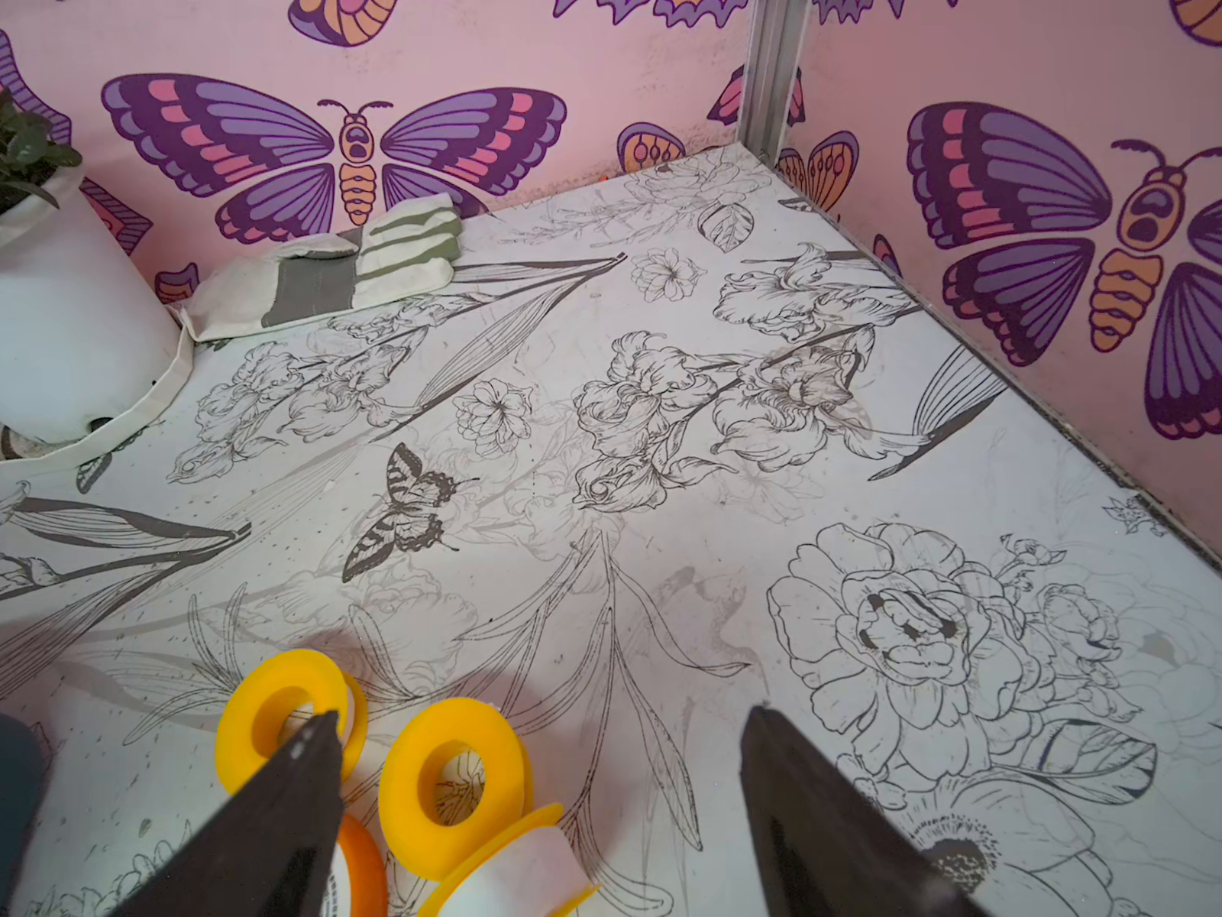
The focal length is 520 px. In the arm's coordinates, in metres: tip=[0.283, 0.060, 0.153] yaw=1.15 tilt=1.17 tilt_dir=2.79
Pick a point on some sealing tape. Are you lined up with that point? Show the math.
Sealing tape: at (460, 724)
Where the gripper would land if lowered vertically: (601, 835)
Offset right in the image ~ -0.055 m
Offset up in the image ~ 0.034 m
Image right, in the arm's axes = (cos(yaw), sin(yaw)) = (cos(1.15), sin(1.15)) = (0.408, 0.913)
Image up, in the arm's axes = (-sin(yaw), cos(yaw)) = (-0.913, 0.408)
Move = offset right * image right + offset up * image up = -0.055 * (0.408, 0.913) + 0.034 * (-0.913, 0.408) = (-0.053, -0.036) m
Goal = tip + move = (0.283, 0.060) + (-0.053, -0.036) = (0.230, 0.024) m
Distance to move = sqrt((-0.053)**2 + (-0.036)**2) = 0.064 m
Lined up (within 0.02 m)? 0.064 >= 0.02, so no
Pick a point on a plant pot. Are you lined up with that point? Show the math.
Plant pot: at (43, 329)
Where the gripper would land if lowered vertically: (601, 835)
Offset right in the image ~ -0.335 m
Offset up in the image ~ 0.242 m
Image right, in the arm's axes = (cos(yaw), sin(yaw)) = (cos(1.15), sin(1.15)) = (0.408, 0.913)
Image up, in the arm's axes = (-sin(yaw), cos(yaw)) = (-0.913, 0.408)
Move = offset right * image right + offset up * image up = -0.335 * (0.408, 0.913) + 0.242 * (-0.913, 0.408) = (-0.358, -0.207) m
Goal = tip + move = (0.283, 0.060) + (-0.358, -0.207) = (-0.075, -0.147) m
Distance to move = sqrt((-0.358)**2 + (-0.207)**2) = 0.414 m
Lined up (within 0.02 m)? 0.414 >= 0.02, so no
